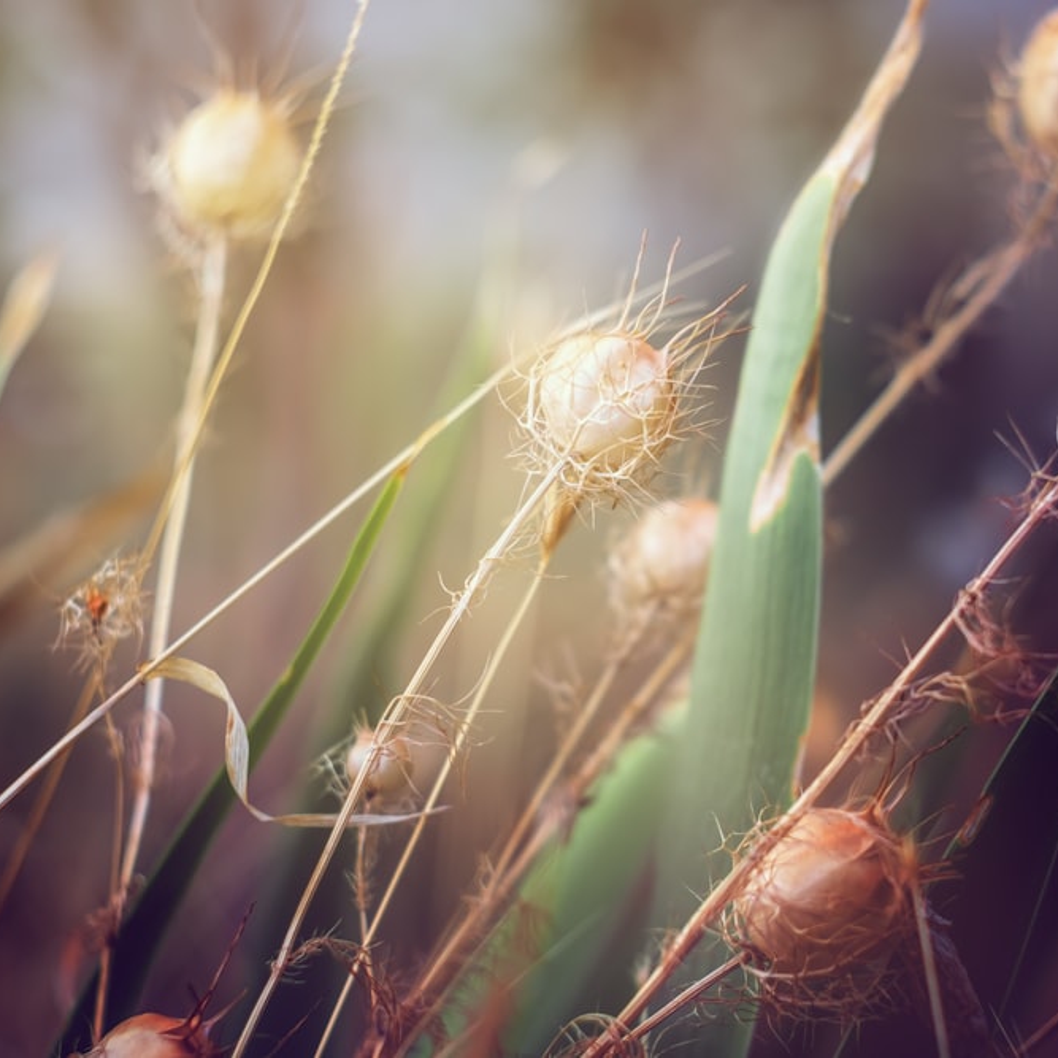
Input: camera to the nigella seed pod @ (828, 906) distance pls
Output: 14.2 centimeters.
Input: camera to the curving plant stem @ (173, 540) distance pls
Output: 19.6 centimeters.
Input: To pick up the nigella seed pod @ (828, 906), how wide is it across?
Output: 2.2 centimeters.
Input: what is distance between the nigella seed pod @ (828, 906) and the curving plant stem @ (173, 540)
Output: 11.4 centimeters.
